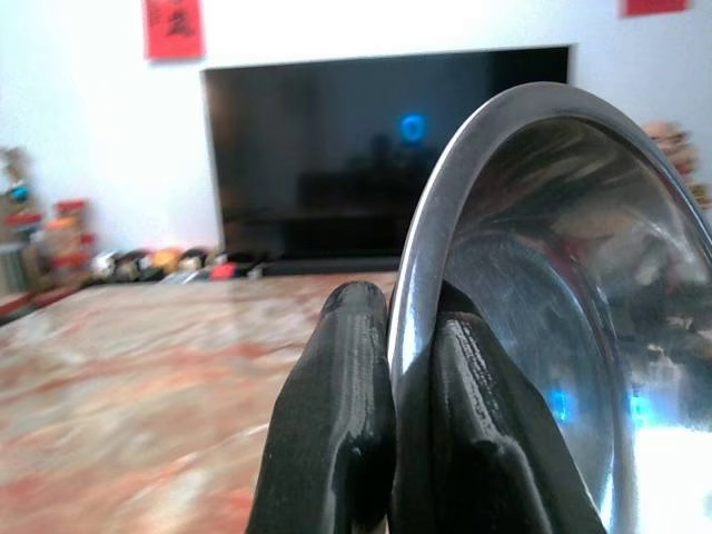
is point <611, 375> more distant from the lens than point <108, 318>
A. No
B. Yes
A. No

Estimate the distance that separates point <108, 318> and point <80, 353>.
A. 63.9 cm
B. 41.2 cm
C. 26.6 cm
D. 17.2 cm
D. 17.2 cm

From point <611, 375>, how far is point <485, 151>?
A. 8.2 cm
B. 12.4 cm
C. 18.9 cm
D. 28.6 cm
B. 12.4 cm

